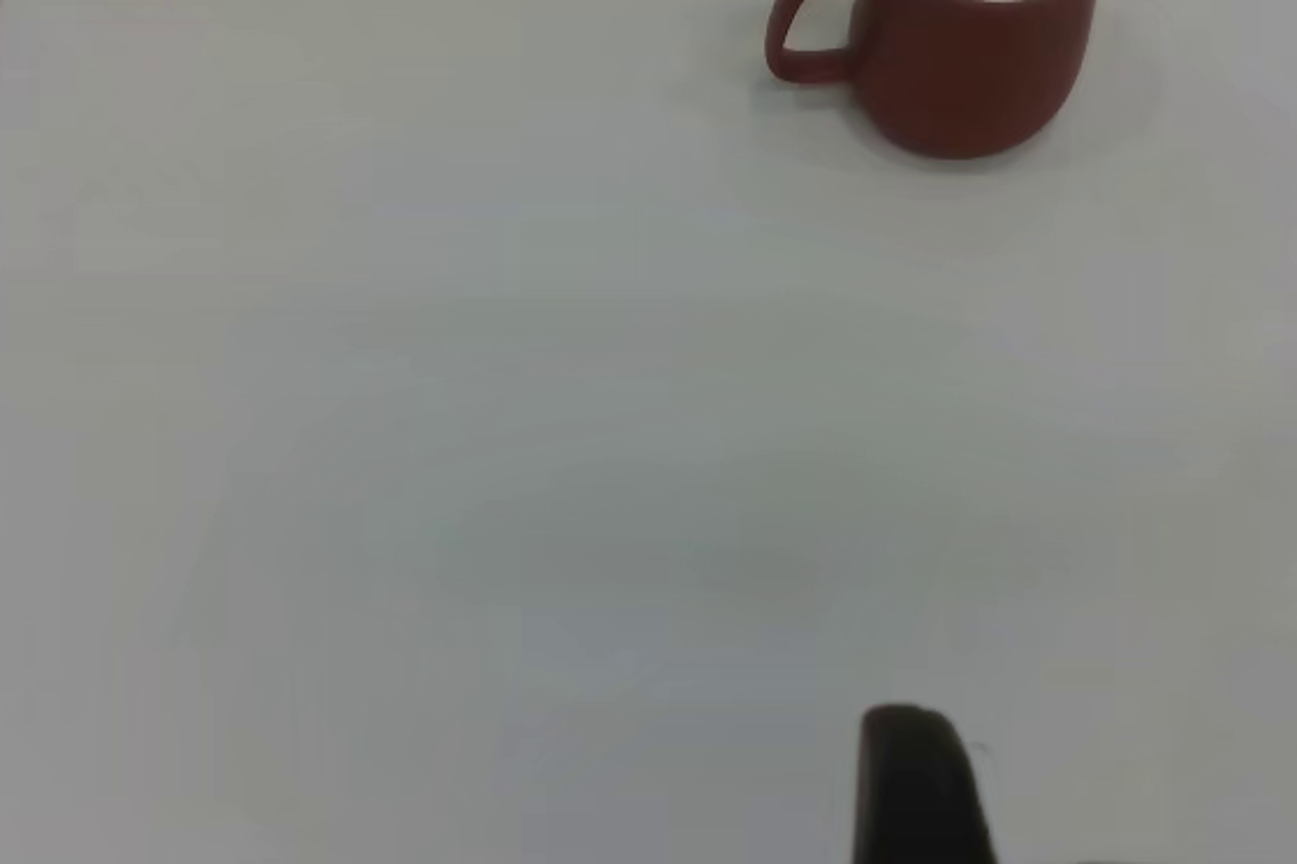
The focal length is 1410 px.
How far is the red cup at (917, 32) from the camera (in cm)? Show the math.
True span ≈ 12.1 cm
Edge pixels: (767, 32), (1087, 32)
Span in pixels = 1087 − 767 = 320 px
Distance from the camera = focal length × true span / span in pixels = 1410 × 12.1 / 320 = 53.3 cm
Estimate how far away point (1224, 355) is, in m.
0.544
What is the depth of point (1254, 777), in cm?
47.4
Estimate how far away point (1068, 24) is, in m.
0.520
